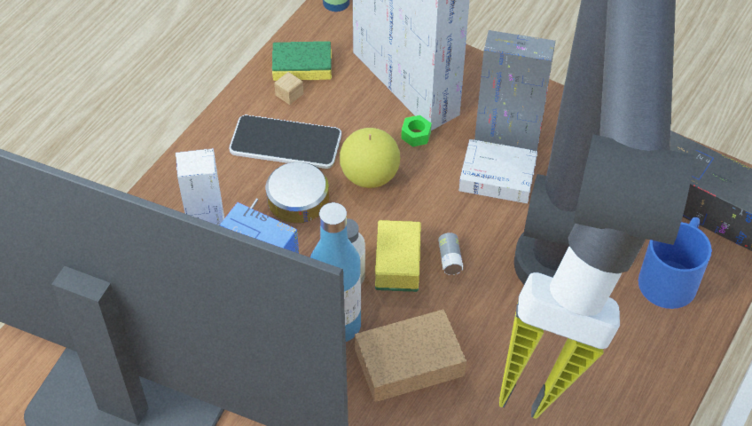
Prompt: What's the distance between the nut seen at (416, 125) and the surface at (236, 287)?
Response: about 0.65 meters

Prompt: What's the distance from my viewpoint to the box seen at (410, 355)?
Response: about 1.48 meters

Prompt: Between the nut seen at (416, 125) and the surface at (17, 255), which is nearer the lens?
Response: the surface at (17, 255)

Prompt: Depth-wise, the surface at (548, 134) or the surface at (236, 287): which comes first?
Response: the surface at (236, 287)

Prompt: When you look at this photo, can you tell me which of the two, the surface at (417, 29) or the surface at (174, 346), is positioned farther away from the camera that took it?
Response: the surface at (417, 29)

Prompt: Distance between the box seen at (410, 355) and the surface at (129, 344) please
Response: about 0.34 meters

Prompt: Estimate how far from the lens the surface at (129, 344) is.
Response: about 1.35 meters

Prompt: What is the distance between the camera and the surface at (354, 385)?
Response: about 1.50 meters

